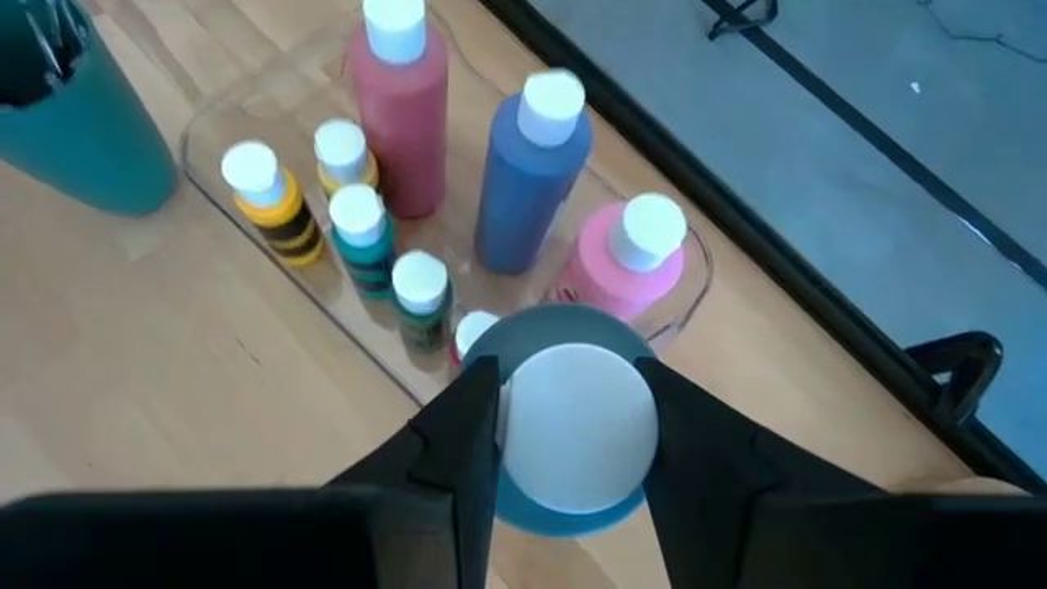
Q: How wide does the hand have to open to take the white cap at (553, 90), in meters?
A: 0.026
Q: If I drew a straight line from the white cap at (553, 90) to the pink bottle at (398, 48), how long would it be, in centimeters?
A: 7.5
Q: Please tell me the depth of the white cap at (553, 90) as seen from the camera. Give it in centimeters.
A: 23.1
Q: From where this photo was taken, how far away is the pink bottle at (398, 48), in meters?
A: 0.243
